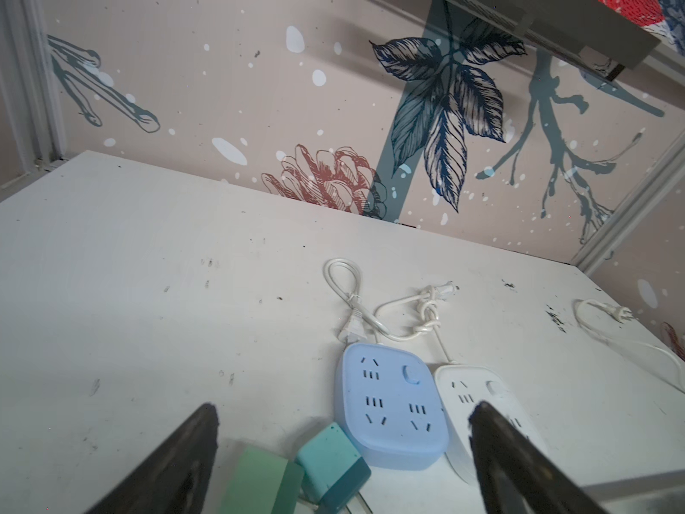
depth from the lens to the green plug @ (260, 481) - 19.2 centimetres
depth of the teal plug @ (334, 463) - 21.4 centimetres
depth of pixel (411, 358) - 30.8 centimetres
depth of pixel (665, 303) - 64.1 centimetres
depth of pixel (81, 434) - 20.1 centimetres
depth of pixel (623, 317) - 60.0 centimetres
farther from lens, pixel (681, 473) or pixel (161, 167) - pixel (161, 167)
